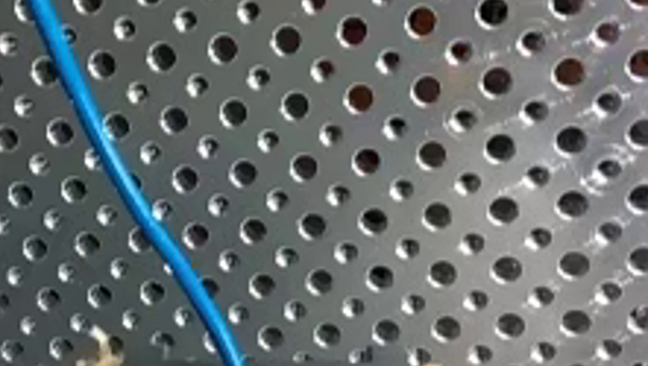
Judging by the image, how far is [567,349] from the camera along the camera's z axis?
293 millimetres

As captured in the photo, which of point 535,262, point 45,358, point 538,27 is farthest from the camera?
point 45,358

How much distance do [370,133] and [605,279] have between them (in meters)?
0.087

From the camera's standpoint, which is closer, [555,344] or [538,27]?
[538,27]

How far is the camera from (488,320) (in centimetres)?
29.4

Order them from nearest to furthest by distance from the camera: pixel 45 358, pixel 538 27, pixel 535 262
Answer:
pixel 538 27, pixel 535 262, pixel 45 358

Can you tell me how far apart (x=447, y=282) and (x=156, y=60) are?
119 mm

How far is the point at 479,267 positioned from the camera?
0.288m

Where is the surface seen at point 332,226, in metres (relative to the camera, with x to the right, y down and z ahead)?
(0.003, 0.014, 0.290)

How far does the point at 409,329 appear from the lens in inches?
11.73

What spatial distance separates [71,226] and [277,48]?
3.77 inches

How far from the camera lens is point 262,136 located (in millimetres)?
285

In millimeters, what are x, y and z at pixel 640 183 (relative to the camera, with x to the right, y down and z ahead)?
(94, 1, 274)

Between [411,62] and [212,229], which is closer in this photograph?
[411,62]

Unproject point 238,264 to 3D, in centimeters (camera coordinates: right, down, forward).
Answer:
(-2.9, 2.8, 29.9)

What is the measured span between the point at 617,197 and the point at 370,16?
0.092 metres

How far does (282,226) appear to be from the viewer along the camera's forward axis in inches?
11.51

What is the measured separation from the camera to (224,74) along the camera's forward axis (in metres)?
0.279

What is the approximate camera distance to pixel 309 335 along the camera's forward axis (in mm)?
304

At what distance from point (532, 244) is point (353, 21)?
0.294 ft

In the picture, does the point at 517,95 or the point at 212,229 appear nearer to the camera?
the point at 517,95

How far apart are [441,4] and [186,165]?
9.4cm

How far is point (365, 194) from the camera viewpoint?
11.24 inches
